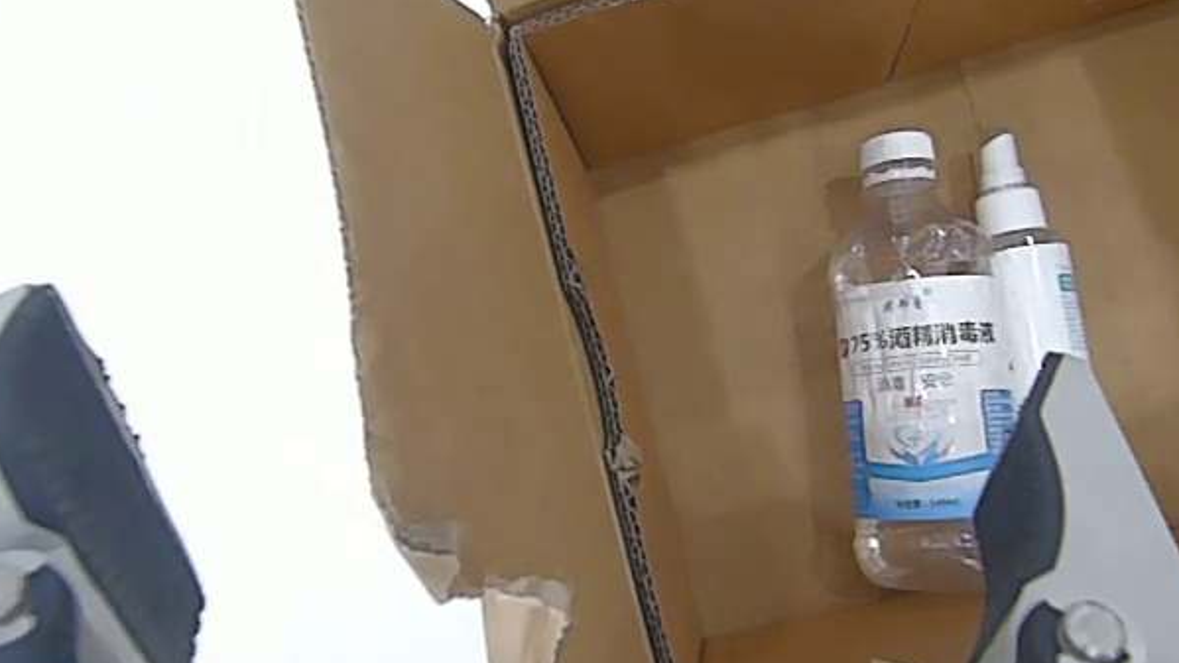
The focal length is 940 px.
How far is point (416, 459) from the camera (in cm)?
17.3
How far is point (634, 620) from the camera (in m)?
0.27
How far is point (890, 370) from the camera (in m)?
0.36
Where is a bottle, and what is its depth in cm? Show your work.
Pixel: (926, 396)
Edges: (904, 130), (944, 591)
Size in the image = √((944 − 904)² + (591 − 130)²) = 463 px
Physical size ≈ 18.3 cm
Depth = focal length × physical size ÷ size in the image = 940 × 18.3 ÷ 463 = 37.2 cm
